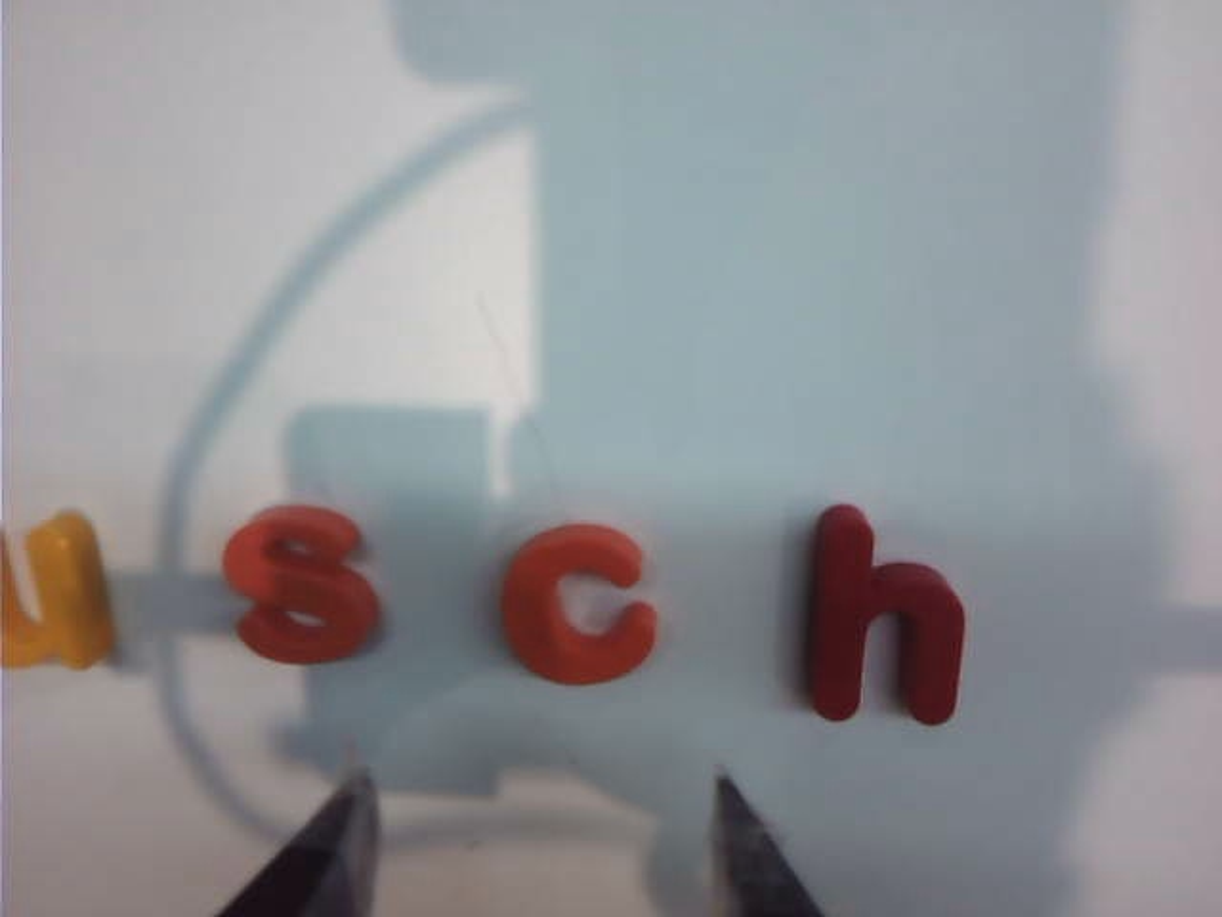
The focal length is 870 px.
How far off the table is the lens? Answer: 120 mm
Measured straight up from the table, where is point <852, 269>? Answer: 0 mm
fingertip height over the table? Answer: 39 mm
